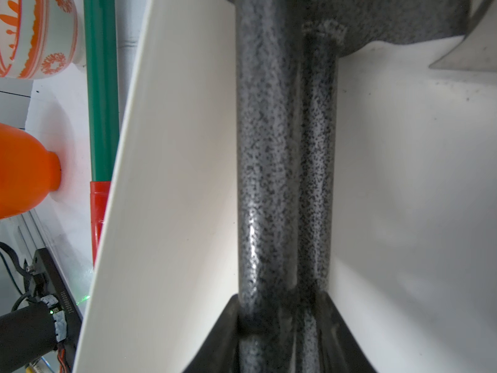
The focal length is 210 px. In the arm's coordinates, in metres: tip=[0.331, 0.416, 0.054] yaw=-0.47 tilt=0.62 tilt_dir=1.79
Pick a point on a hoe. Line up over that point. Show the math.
Hoe: at (266, 161)
Where the gripper would land: (280, 305)
Gap right in the picture: about 0.010 m, after correcting for the viewing angle (in raw pixels, the point is left of the landing spot)
Gap up in the picture: about 0.058 m
Picture right, in the arm's axes = (cos(yaw), sin(yaw)) = (cos(-0.47), sin(-0.47)) = (0.892, -0.453)
Picture up, in the arm's axes = (-sin(yaw), cos(yaw)) = (0.453, 0.892)
Move = gap right * picture right + gap up * picture up = 0.010 * (0.892, -0.453) + 0.058 * (0.453, 0.892) = (0.035, 0.047) m
Goal = tip + move = (0.331, 0.416) + (0.035, 0.047) = (0.366, 0.463) m
Distance to move = sqrt(0.035^2 + 0.047^2) = 0.059 m
Lined up already (within 0.02 m)? 0.059 >= 0.02, so no
